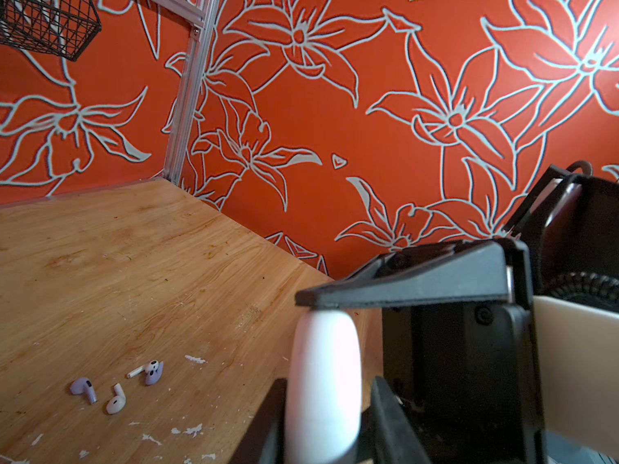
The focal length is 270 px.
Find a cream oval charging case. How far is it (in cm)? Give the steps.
Position in the image: (324, 378)
Edges: (286, 398), (361, 400)
Size in the image = √((361 - 286)² + (400 - 398)²) = 75 px
Physical size ≈ 2.0 cm
Distance from the camera = focal length × physical size / size in the image = 270 × 2.0 / 75 = 7.2 cm
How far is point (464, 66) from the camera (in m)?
0.587
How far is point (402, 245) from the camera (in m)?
0.739
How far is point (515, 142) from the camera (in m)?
0.606
